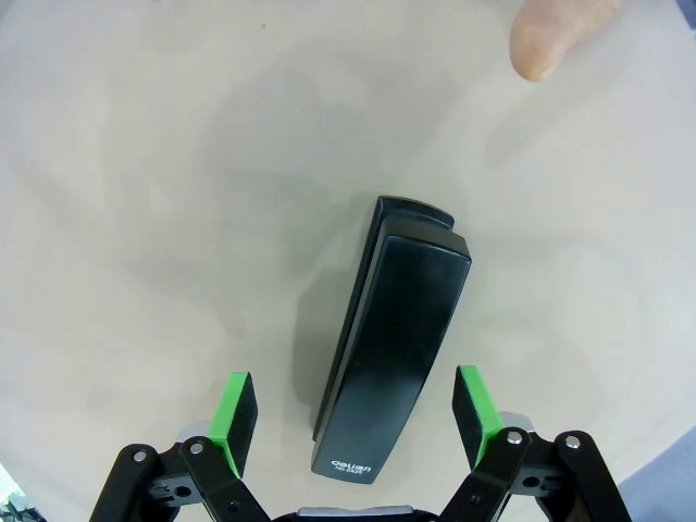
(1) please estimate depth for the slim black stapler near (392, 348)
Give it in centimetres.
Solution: I'd estimate 12.3 centimetres.
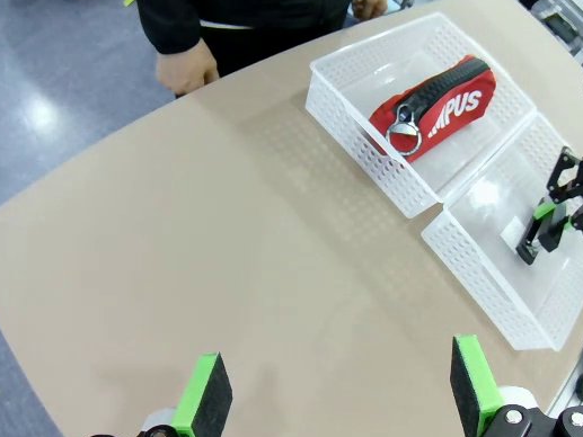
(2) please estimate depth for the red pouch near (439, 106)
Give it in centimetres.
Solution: I'd estimate 44.9 centimetres.
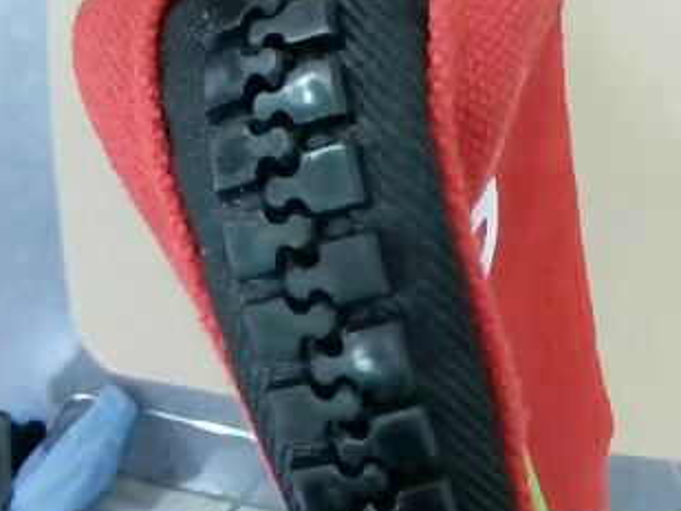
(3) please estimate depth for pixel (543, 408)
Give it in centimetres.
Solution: I'd estimate 15.8 centimetres.
